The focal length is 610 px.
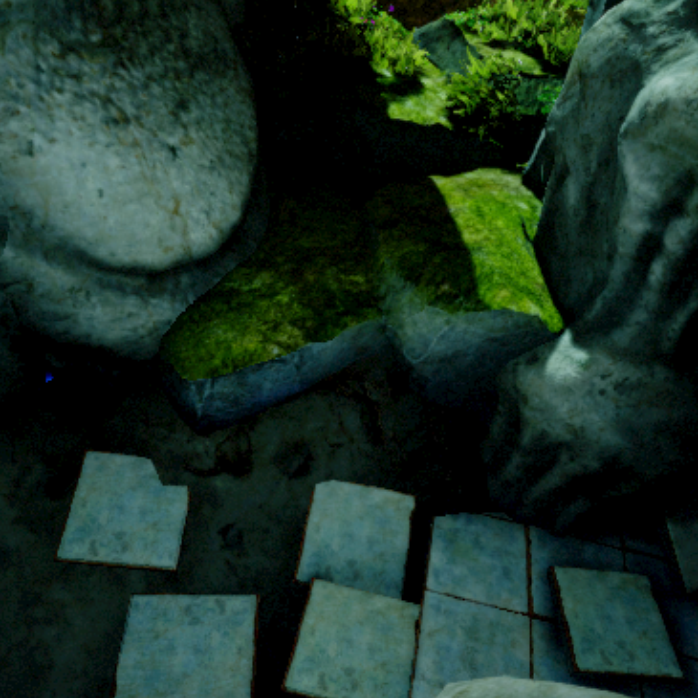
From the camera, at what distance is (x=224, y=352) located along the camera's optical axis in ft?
13.5

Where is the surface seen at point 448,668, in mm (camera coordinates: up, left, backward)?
(-2094, -656, -3804)

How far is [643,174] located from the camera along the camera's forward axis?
3748mm

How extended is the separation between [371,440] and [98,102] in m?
2.87

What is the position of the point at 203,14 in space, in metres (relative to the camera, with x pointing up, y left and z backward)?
(2.48, 1.06, -4.89)

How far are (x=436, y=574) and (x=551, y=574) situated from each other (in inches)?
34.3

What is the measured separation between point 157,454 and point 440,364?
2.18 metres

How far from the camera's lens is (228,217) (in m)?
4.51

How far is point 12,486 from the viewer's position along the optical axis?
4.35 metres

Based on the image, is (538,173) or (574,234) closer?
(574,234)

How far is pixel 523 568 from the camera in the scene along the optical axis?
14.7ft

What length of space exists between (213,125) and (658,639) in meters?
4.84

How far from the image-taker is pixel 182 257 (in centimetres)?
422

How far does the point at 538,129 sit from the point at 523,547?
4700 mm

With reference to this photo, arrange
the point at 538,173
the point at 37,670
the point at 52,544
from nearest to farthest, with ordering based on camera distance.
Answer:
the point at 37,670, the point at 52,544, the point at 538,173

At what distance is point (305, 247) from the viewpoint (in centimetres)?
499

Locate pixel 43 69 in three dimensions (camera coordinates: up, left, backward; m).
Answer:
(1.58, 1.74, -3.78)

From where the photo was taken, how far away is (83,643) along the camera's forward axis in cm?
390

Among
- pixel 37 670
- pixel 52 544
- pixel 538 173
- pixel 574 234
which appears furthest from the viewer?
pixel 538 173

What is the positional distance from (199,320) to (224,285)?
406 millimetres

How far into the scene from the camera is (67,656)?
384 cm

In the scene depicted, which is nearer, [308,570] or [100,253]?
[100,253]

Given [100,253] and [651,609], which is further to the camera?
[651,609]
